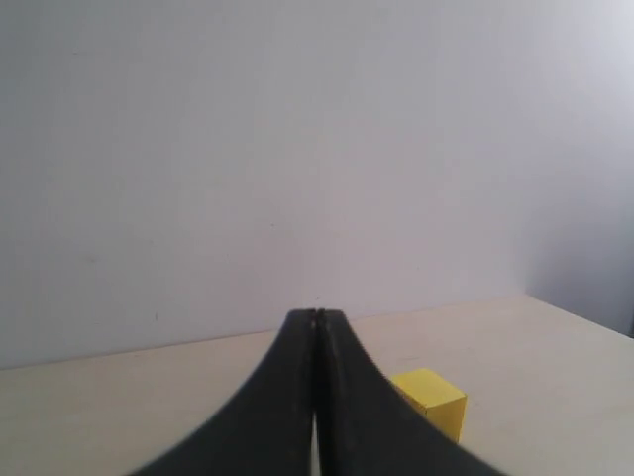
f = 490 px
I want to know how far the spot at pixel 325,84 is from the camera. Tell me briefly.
Around 67.5 centimetres.
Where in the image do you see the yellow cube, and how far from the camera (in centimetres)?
429,399, 46.8 centimetres
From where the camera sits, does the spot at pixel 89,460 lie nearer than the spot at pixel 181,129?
Yes
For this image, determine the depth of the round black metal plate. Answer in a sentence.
I can't spot any round black metal plate.
